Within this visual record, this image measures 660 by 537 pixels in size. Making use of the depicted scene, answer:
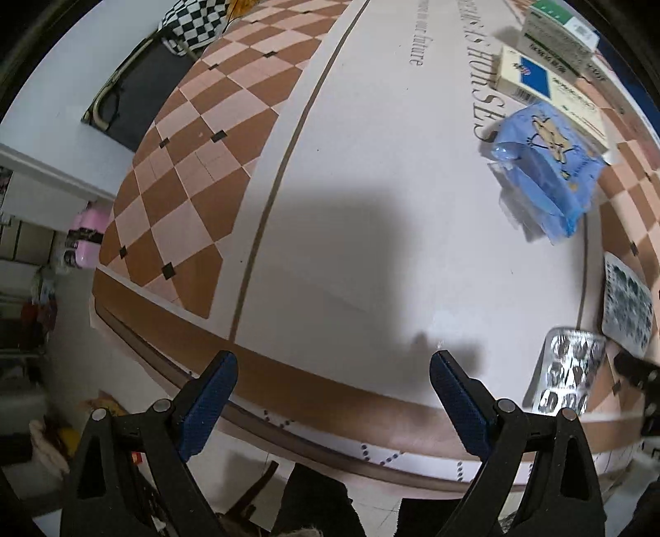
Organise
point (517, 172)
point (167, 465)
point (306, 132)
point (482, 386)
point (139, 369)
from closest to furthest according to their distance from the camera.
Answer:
point (167, 465)
point (482, 386)
point (517, 172)
point (306, 132)
point (139, 369)

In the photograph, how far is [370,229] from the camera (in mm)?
137

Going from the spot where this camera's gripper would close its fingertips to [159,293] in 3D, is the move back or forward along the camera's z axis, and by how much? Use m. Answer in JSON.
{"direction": "forward", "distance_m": 0.031}

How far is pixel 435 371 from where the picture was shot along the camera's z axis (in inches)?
4.06

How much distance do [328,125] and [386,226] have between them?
0.085 meters

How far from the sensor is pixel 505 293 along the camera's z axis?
119 millimetres

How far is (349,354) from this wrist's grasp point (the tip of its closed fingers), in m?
0.011

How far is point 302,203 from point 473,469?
0.203 m

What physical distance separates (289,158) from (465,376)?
160 mm

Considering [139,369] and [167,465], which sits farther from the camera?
[139,369]

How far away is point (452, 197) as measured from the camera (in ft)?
0.428

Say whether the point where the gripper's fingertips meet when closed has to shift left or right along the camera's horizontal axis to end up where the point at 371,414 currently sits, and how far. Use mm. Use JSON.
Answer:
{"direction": "right", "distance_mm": 23}

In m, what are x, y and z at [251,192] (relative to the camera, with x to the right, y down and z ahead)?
(-0.053, -0.059, 0.154)

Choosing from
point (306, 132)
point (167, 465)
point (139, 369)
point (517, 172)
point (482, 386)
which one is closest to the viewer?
point (167, 465)

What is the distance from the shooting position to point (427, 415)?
119mm

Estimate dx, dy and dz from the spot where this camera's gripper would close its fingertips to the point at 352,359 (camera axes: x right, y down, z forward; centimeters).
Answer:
(1.2, 0.8, 0.1)

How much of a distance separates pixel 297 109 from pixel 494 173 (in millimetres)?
147

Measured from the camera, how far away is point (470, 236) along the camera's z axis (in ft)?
0.414

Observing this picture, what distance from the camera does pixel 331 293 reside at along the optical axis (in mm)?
137

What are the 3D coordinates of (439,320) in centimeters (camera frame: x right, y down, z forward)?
(5.8, 2.1, 12.5)

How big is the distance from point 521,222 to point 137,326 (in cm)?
29.4

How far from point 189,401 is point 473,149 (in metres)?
0.200

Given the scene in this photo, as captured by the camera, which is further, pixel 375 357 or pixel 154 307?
pixel 154 307

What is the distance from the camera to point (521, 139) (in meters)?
0.108

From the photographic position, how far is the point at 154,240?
6.65 inches

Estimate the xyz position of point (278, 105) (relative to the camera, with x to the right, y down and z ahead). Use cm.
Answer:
(-4.1, -13.9, 16.1)

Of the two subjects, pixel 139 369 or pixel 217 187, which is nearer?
pixel 217 187
